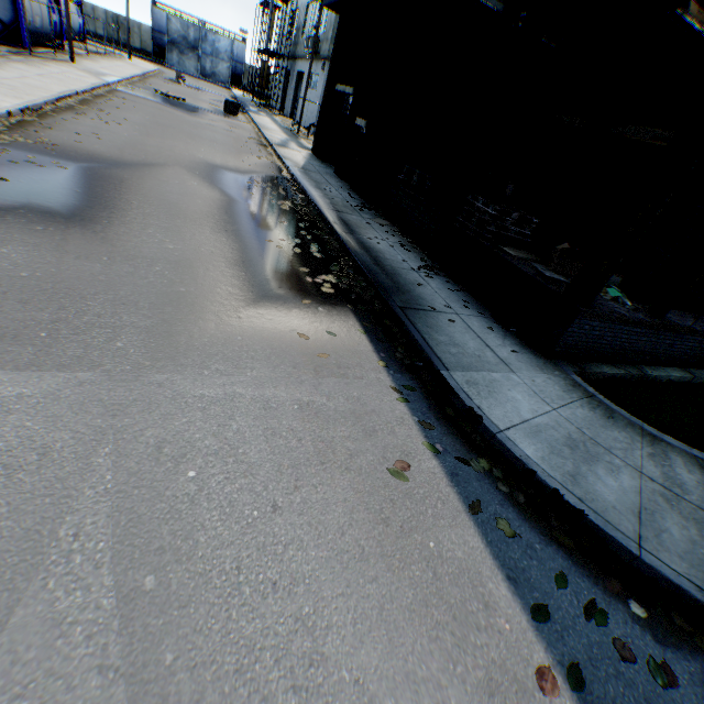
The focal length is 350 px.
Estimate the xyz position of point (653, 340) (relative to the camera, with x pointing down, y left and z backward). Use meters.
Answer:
(-0.24, -6.22, -7.25)

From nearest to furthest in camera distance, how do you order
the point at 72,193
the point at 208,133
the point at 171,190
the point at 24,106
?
the point at 72,193 → the point at 171,190 → the point at 24,106 → the point at 208,133

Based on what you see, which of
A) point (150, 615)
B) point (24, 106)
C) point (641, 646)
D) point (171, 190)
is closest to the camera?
point (150, 615)

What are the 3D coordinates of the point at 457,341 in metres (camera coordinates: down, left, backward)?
(-0.17, -1.75, -5.87)

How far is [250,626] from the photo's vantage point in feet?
7.17

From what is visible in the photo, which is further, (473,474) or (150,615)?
(473,474)

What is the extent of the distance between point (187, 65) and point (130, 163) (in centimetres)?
5556

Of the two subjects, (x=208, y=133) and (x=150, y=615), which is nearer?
(x=150, y=615)

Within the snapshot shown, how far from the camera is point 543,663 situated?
252 cm

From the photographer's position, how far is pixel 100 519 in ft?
7.89

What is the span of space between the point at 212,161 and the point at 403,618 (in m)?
13.5

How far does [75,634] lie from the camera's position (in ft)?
6.33

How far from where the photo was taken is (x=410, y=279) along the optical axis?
7641 millimetres

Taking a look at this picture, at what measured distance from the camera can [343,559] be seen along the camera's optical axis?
2.68m

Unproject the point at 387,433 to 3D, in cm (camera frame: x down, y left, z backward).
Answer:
(91, -40, -391)

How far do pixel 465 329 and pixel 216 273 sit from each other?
440 centimetres

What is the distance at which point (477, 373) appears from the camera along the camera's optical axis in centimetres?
521

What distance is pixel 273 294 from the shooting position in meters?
5.69

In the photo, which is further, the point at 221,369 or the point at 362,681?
the point at 221,369

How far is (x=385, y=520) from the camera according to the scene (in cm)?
305

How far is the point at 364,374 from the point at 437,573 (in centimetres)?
243

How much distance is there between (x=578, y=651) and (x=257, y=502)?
268 cm

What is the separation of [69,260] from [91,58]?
31.4 meters
